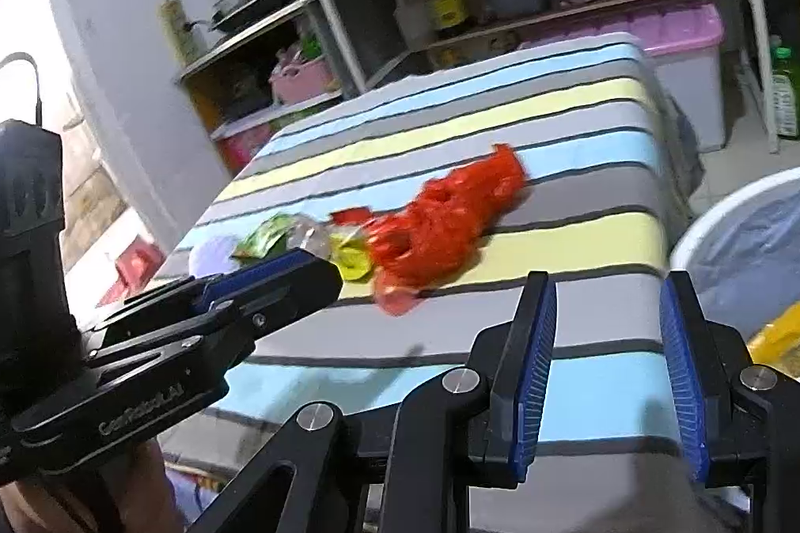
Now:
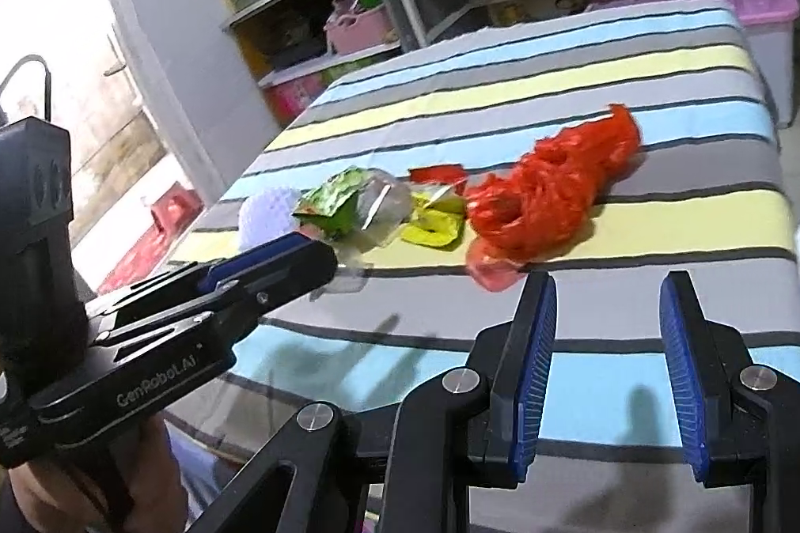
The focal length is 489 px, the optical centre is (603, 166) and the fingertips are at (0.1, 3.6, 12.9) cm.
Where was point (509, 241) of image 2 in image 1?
[404, 271]
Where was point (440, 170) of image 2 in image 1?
[354, 212]
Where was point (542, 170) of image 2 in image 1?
[429, 207]
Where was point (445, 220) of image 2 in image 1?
[358, 256]
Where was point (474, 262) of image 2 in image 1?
[379, 292]
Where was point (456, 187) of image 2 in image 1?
[366, 227]
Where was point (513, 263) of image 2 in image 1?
[411, 291]
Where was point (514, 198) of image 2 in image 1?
[404, 233]
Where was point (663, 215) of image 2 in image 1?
[542, 241]
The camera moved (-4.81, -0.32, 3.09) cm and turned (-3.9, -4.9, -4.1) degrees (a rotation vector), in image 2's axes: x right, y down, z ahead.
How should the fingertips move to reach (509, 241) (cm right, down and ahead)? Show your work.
In image 1: (404, 271)
Lens distortion: too large to triangulate
Depth ≈ 24.5 cm
Right of the camera = (x - centre x) · depth / focal length = (509 - 603) · 24.5 / 489 = -4.7 cm
Down from the camera = (y - centre y) · depth / focal length = (241 - 166) · 24.5 / 489 = 3.8 cm
From the fingertips = (right, down, depth) - fingertips = (-4.7, 3.8, 24.5) - (0.1, 3.6, 12.9) = (-4.8, 0.2, 11.6) cm
Would the fingertips close on that exact spot? no
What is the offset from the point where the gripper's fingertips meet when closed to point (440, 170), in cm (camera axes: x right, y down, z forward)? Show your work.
In image 1: (354, 212)
Lens distortion: too large to triangulate
Depth ≈ 30.5 cm
Right of the camera ≈ -10.6 cm
Down from the camera ≈ 0.2 cm
From the fingertips = (right, down, depth) - fingertips = (-10.6, 0.2, 30.5) - (0.1, 3.6, 12.9) = (-10.7, -3.4, 17.6) cm
Would the fingertips close on that exact spot? no
